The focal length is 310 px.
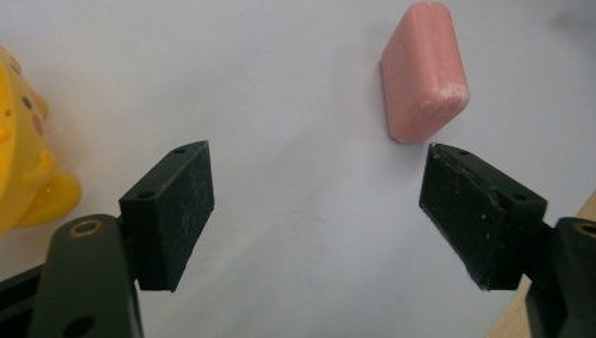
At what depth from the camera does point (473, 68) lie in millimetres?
248

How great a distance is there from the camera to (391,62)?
0.698ft

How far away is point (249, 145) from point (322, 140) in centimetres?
4.8

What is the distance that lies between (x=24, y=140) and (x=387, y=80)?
8.15 inches

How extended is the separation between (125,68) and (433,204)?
0.686 ft

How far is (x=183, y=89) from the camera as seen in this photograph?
20.5 cm

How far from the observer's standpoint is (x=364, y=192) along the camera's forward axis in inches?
7.64

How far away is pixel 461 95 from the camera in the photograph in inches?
6.50

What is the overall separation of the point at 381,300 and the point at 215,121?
148 mm

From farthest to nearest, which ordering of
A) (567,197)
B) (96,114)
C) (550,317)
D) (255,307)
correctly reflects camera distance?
(567,197) > (96,114) > (255,307) > (550,317)

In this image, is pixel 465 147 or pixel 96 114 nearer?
pixel 96 114

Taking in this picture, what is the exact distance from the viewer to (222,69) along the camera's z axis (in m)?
0.22

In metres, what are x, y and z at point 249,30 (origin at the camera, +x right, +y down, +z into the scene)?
(-0.037, -0.106, 0.232)

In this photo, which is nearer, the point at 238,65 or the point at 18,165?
the point at 18,165

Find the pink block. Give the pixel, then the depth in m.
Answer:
(423,72), 0.173 m

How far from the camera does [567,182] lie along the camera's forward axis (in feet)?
0.72

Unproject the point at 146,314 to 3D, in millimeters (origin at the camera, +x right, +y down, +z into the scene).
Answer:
(-77, 74, 154)

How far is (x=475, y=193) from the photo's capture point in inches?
3.20
